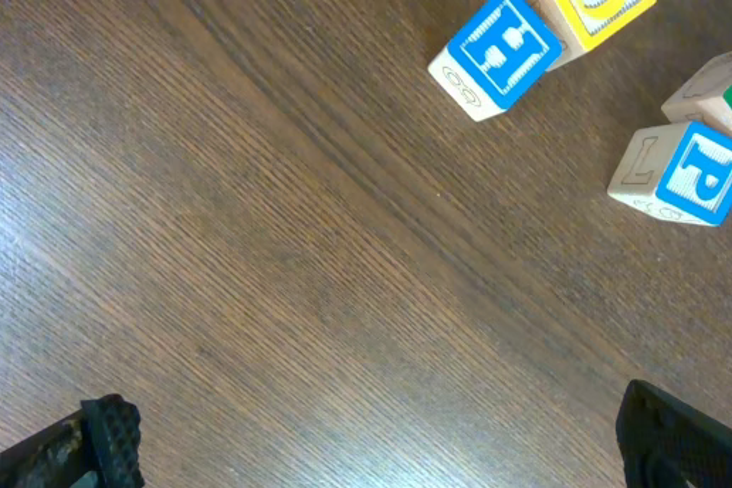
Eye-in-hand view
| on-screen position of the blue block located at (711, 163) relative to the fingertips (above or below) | Above. |
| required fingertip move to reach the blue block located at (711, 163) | 12.7 centimetres to the right / 2.9 centimetres up / 9.4 centimetres forward. |
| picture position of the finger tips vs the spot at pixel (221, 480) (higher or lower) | Higher. |
